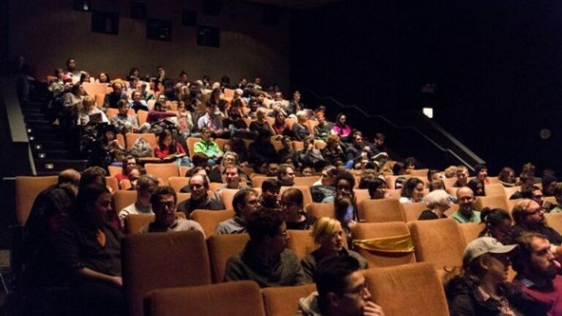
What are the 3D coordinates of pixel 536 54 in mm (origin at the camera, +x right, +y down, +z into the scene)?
(3731, -1515, 8258)

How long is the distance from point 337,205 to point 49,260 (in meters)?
1.83

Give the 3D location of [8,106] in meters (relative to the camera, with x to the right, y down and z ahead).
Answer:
(-3.19, -0.60, 6.60)

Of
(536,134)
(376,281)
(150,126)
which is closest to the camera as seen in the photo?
(376,281)

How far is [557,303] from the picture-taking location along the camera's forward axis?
8.36 feet

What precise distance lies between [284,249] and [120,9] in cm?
926

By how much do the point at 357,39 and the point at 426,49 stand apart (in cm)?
182

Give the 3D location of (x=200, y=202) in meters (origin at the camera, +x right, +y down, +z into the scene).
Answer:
(-0.55, 0.30, 3.82)

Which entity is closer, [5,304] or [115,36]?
[5,304]

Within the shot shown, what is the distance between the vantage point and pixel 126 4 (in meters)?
10.8

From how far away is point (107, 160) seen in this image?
5.73 meters

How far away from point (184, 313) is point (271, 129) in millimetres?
6459

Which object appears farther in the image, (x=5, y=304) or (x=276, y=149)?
(x=276, y=149)

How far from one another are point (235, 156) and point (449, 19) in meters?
5.25

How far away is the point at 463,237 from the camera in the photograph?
343cm

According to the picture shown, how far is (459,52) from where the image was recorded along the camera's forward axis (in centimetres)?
923

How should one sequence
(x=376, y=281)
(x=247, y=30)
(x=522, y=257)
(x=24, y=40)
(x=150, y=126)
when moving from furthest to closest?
(x=247, y=30), (x=24, y=40), (x=150, y=126), (x=522, y=257), (x=376, y=281)

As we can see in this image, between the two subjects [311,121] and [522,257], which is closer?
[522,257]

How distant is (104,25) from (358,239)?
28.9 feet

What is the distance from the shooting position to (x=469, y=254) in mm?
2424

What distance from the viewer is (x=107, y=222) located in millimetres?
2844

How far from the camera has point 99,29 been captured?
34.6 feet

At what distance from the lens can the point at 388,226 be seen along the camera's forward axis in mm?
3258
